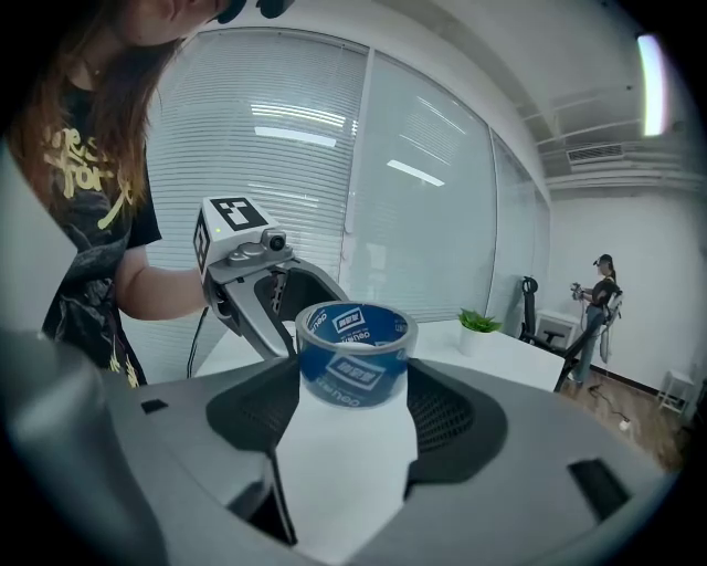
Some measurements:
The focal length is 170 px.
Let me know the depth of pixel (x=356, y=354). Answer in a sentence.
It's about 0.081 m away.
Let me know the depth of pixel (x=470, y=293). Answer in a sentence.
It's about 0.921 m away.
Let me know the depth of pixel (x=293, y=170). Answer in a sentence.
It's about 0.526 m away.
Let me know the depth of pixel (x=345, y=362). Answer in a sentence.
It's about 0.081 m away.
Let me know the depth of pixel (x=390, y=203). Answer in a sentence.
It's about 0.657 m away.
